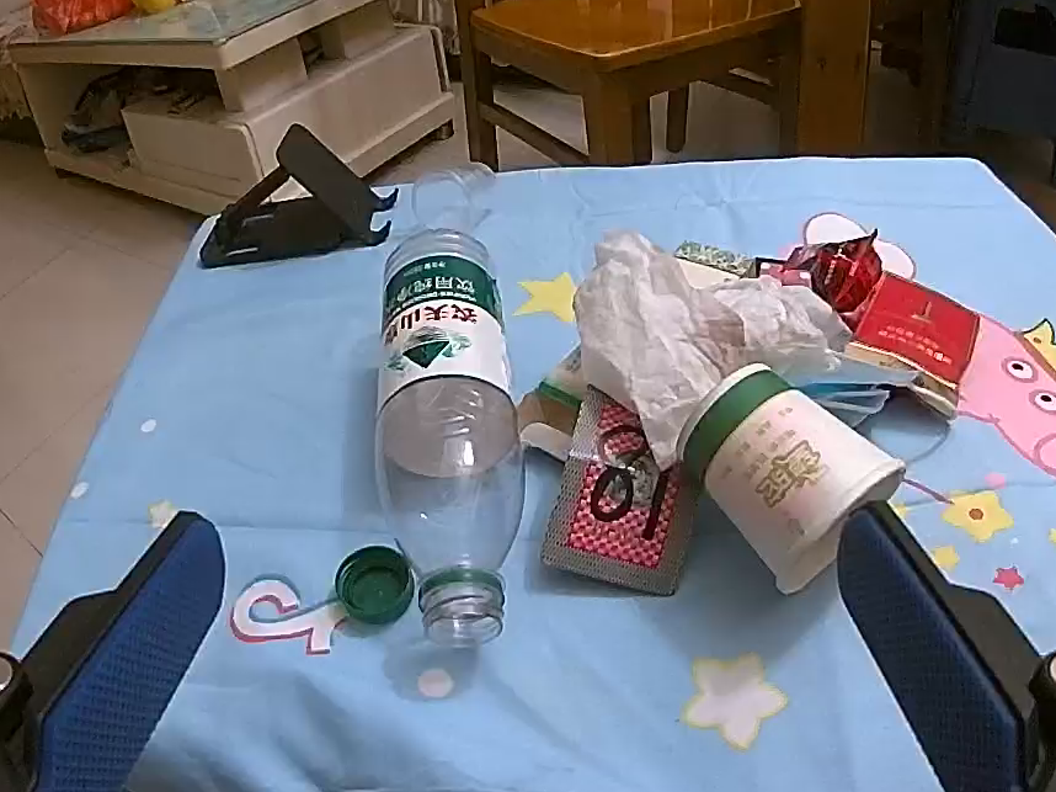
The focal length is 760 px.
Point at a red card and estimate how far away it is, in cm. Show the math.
Pixel: (619, 503)
Endpoints: (604, 582), (645, 437)
Apparent span = √((645 - 604)² + (582 - 437)²) = 151 px
Actual span ≈ 6.2 cm
Distance = focal length · actual span / apparent span = 760 · 6.2 / 151 = 31.2 cm
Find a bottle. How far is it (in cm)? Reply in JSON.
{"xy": [443, 392], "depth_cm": 31.2}
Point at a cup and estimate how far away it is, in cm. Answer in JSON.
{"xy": [785, 478], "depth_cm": 24.2}
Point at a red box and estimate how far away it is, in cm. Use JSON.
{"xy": [908, 324], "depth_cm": 35.1}
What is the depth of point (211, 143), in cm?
139.4
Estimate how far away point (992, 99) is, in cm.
133.1
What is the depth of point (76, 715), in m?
0.07
